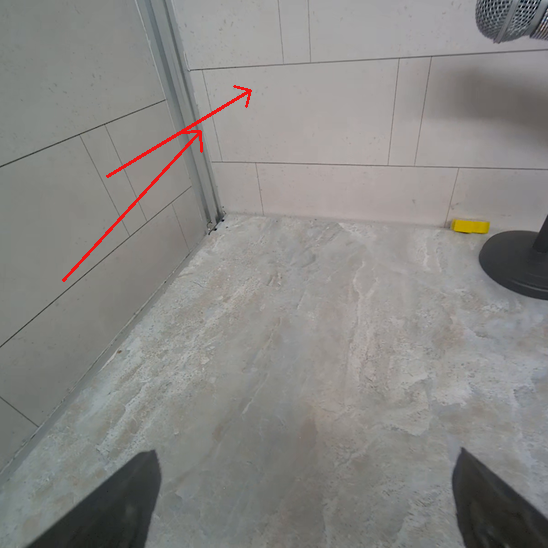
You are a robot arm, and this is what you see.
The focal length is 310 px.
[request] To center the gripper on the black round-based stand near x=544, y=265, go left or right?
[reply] right
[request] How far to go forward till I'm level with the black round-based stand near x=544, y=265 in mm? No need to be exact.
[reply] 251 mm
